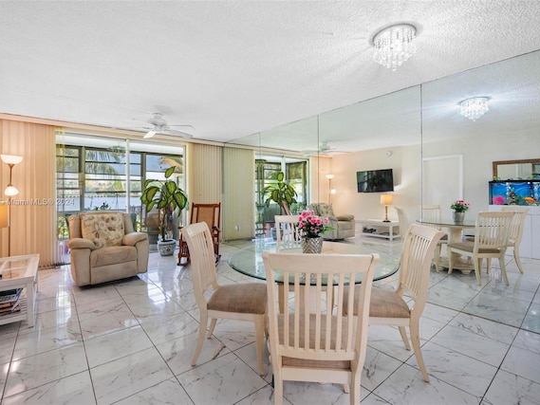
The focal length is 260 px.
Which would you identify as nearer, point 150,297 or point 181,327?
point 181,327

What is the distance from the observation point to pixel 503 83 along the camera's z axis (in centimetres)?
283

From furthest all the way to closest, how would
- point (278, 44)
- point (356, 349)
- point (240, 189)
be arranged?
1. point (240, 189)
2. point (278, 44)
3. point (356, 349)

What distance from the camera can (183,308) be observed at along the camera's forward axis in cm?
264

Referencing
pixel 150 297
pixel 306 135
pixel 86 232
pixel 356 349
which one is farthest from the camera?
pixel 306 135

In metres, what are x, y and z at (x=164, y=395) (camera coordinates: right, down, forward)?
(-0.63, 1.15, 1.50)

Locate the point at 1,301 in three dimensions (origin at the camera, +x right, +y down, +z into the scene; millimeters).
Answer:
(-2602, 955, 2339)

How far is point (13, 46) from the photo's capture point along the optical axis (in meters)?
1.98

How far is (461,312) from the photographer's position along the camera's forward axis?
264cm

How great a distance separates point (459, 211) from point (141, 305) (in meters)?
3.59

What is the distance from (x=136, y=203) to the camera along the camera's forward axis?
198 inches

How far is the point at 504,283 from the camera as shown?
293 cm

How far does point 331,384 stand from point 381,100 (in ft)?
10.6

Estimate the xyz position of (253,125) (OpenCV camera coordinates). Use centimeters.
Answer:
(-31, -141, 469)

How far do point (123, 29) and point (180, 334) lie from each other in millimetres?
2458

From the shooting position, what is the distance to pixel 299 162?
480cm

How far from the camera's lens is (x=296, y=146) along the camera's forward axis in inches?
196

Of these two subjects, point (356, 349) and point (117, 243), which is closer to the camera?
point (356, 349)

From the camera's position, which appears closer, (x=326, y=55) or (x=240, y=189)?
(x=326, y=55)

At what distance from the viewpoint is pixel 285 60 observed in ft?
7.80

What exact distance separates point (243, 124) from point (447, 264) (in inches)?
147

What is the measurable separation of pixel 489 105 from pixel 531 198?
3.54ft

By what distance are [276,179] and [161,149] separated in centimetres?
261
